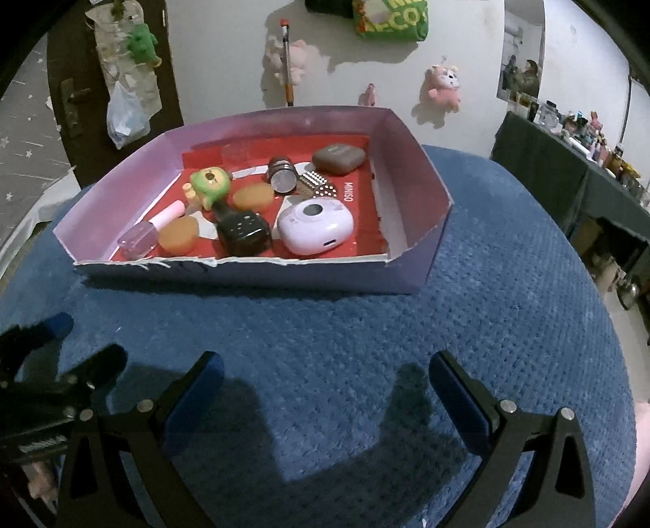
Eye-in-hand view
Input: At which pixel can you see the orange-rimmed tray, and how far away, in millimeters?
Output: This image doesn't seem to have an orange-rimmed tray in it.
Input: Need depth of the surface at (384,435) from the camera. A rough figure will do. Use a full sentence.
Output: Looking through the camera, the surface at (384,435) is about 98 mm away.
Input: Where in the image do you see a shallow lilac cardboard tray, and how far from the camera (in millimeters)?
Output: (410,191), 167 mm
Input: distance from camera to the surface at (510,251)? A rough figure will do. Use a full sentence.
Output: Along the camera's viewing axis, the surface at (510,251) is 174 mm out.
